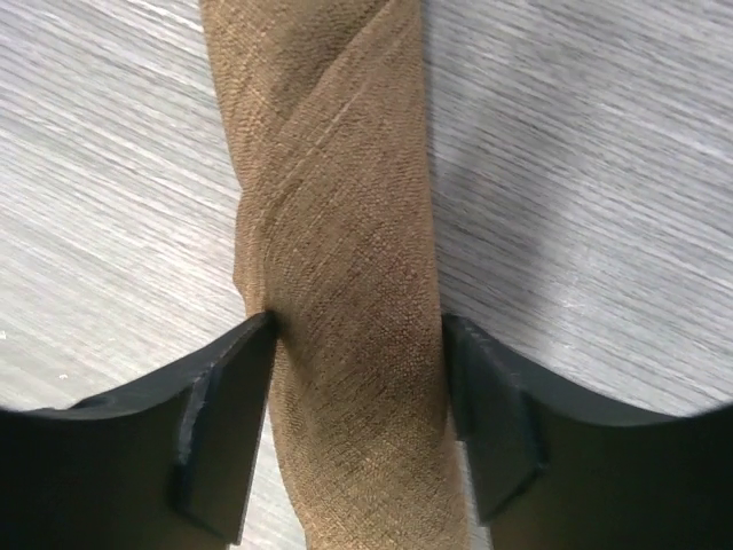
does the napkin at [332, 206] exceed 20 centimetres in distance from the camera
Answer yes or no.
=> no
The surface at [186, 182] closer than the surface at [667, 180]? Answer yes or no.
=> no
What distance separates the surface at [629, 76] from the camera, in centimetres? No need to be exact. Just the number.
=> 12
